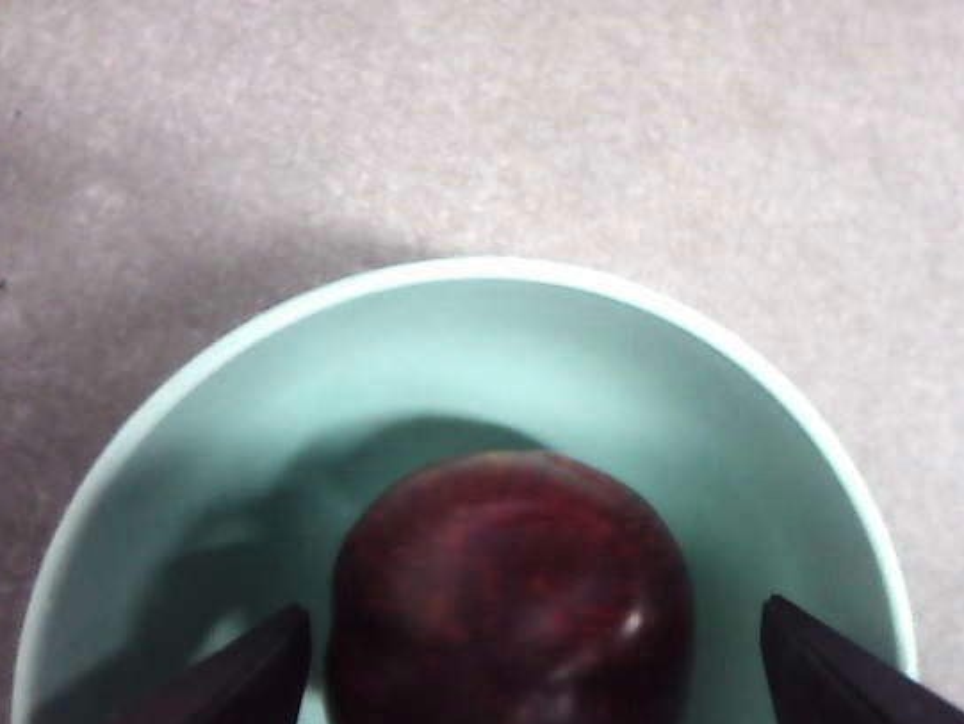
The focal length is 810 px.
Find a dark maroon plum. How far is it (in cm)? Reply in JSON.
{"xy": [512, 649], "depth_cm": 10.5}
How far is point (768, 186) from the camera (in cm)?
18.2
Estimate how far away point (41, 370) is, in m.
0.16
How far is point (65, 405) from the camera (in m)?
0.16
